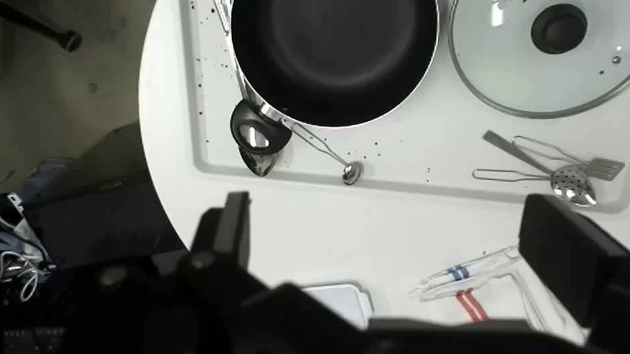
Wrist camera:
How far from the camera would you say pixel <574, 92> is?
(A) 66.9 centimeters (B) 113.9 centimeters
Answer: A
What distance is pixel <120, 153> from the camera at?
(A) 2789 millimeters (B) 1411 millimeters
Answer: B
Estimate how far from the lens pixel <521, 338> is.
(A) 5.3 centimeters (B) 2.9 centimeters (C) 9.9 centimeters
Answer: C
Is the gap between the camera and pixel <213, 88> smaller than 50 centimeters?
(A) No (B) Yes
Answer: A
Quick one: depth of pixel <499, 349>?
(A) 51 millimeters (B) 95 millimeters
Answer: B
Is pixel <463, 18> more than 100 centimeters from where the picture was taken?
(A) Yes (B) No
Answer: B
